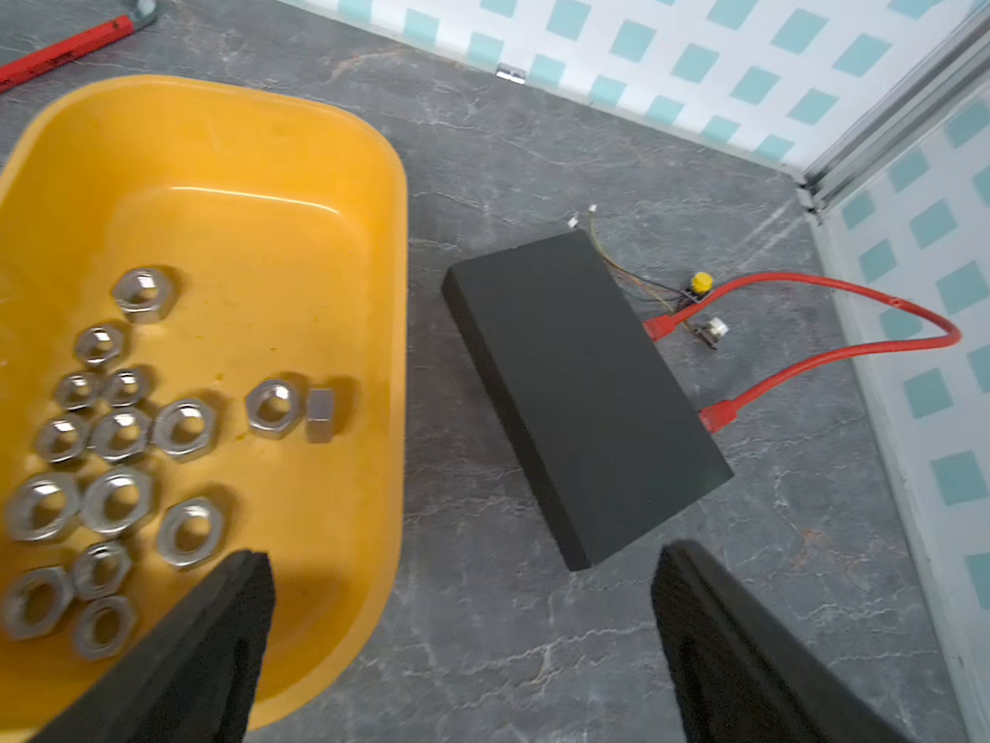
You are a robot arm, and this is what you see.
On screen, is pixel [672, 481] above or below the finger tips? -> above
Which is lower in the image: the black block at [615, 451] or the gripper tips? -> the gripper tips
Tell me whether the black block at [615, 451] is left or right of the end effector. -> right
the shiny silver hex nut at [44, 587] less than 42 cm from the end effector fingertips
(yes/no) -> yes
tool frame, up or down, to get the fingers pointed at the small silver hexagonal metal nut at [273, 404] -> down
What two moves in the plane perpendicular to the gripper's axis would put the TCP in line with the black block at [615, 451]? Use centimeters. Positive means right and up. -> (7.7, -8.9)
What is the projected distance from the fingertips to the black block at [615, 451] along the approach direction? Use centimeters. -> 13.9
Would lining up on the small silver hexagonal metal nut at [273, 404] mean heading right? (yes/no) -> no
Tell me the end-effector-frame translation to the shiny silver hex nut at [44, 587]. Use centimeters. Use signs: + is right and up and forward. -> (-16.1, -8.7, 6.2)
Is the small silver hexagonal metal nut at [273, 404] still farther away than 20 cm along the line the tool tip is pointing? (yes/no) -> no
